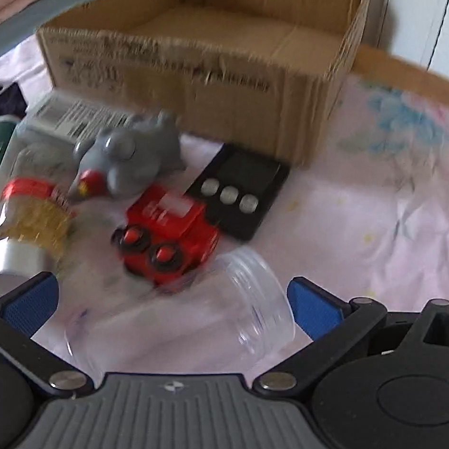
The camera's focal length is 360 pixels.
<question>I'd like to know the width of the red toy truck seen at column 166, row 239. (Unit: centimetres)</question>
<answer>5.1 centimetres, roughly.</answer>
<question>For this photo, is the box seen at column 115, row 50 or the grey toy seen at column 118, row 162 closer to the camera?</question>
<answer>That's the grey toy.</answer>
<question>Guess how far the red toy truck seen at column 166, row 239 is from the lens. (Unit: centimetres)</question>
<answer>The red toy truck seen at column 166, row 239 sits about 18.7 centimetres away.</answer>
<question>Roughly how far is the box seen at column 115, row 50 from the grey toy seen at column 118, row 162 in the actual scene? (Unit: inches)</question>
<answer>That's roughly 4.3 inches.</answer>
